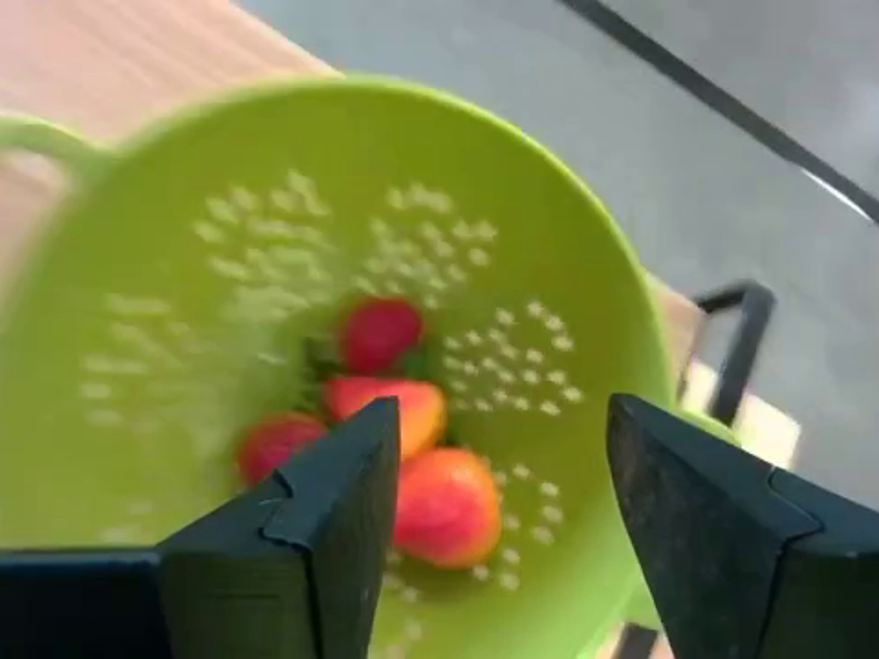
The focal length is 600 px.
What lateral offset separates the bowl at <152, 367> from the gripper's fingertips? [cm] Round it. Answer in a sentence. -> The sideways correction needed to align the end effector with the bowl at <152, 367> is 9 cm to the left.
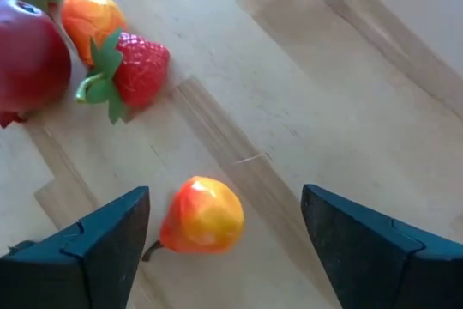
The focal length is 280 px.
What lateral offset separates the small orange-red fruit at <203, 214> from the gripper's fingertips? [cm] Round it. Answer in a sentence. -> The sideways correction needed to align the end effector with the small orange-red fruit at <203, 214> is 1 cm to the left.
